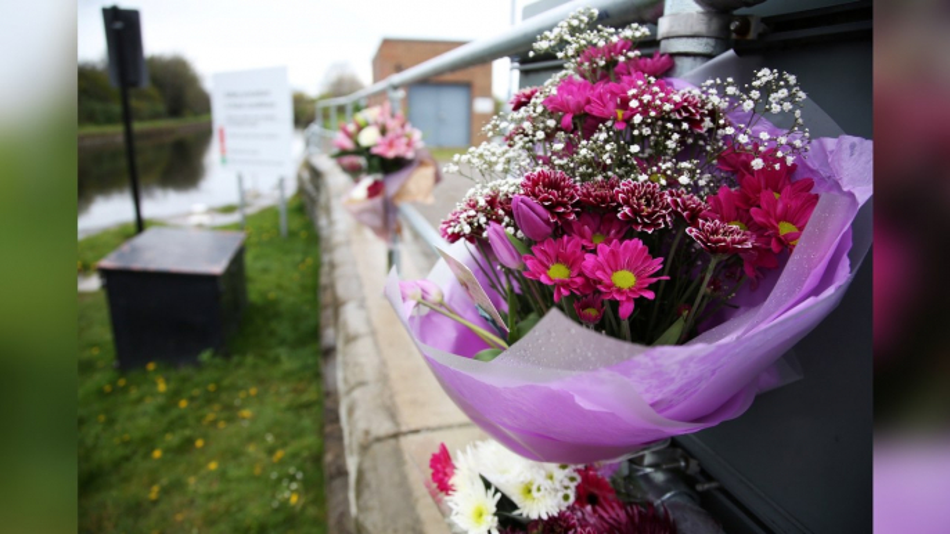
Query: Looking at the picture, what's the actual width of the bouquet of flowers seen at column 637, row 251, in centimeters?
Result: 37.7 cm
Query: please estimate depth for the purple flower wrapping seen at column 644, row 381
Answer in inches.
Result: 21.4 in
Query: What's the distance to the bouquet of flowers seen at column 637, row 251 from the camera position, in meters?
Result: 0.568 m
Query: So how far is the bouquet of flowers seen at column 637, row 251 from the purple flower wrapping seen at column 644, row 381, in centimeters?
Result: 10.0 cm
